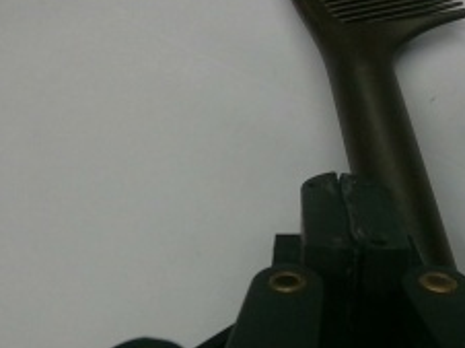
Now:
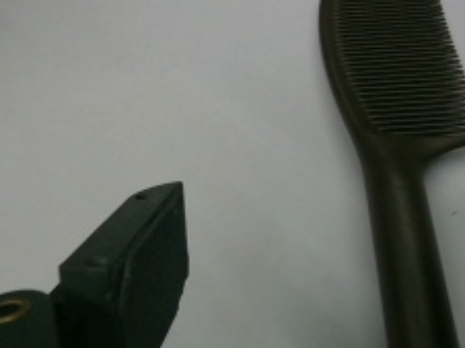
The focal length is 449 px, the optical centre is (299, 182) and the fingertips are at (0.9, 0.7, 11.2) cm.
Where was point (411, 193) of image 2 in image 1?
[377, 77]
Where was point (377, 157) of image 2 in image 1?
[339, 47]
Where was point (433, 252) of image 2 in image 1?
[407, 135]
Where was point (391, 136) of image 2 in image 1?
[354, 25]
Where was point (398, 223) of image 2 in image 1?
[369, 112]
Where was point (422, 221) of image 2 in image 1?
[397, 106]
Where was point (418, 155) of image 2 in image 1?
[386, 41]
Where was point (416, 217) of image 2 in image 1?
[389, 103]
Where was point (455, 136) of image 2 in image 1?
[426, 17]
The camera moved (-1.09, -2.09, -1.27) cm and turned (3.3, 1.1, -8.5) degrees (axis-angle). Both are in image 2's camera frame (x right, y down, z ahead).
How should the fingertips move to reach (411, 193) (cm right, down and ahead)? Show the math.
Match in image 1: (377, 77)
Lens distortion: small
Without the rotation = (377, 77) rotated by (-3.3, -1.1, 8.5) degrees = (380, 116)
Parallax in y = 116 - 193 = -77 px
Pixels from centre = 116 - 182 = -66 px
Depth = (focal length * move down - pixels from centre * move ahead) / parallax = (449 * (-2.09) - (-66) * (-1.27)) / (-77) = (-938.41 - 83.82) / (-77) = -1022.23 / (-77) = 13.3 cm
Right of the camera = (x - centre x) * depth / focal length = (411 - 299) * 13.3 / 449 = 3.3 cm
Down from the camera = (y - centre y) * depth / focal length = (193 - 182) * 13.3 / 449 = 0.3 cm
Offset = (right, down, depth) - fingertips = (3.3, 0.3, 13.3) - (0.9, 0.7, 11.2) = (2.4, -0.4, 2.1) cm
Would the fingertips close on that exact spot? no
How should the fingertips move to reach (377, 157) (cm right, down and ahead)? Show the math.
Match in image 1: (339, 47)
Lens distortion: small
Without the rotation = (339, 47) rotated by (-3.3, -1.1, 8.5) degrees = (347, 81)
Parallax in y = 81 - 157 = -76 px
Pixels from centre = 81 - 182 = -101 px
Depth = (focal length * move down - pixels from centre * move ahead) / parallax = (449 * (-2.09) - (-101) * (-1.27)) / (-76) = (-938.41 - 128.27) / (-76) = -1066.68 / (-76) = 14.0 cm
Right of the camera = (x - centre x) * depth / focal length = (377 - 299) * 14.0 / 449 = 2.4 cm
Down from the camera = (y - centre y) * depth / focal length = (157 - 182) * 14.0 / 449 = -0.8 cm
Offset = (right, down, depth) - fingertips = (2.4, -0.8, 14.0) - (0.9, 0.7, 11.2) = (1.5, -1.5, 2.8) cm
Would the fingertips close on that exact spot? no
